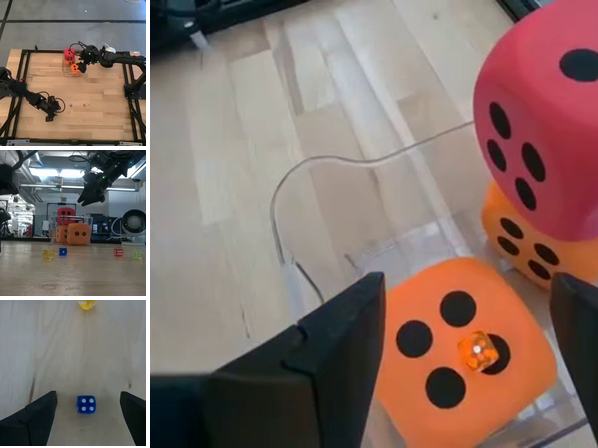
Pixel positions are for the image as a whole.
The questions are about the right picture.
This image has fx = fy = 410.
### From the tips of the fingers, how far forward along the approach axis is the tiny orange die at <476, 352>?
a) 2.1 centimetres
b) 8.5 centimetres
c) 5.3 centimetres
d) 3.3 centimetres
c

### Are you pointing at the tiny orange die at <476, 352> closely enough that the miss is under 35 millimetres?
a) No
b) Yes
a

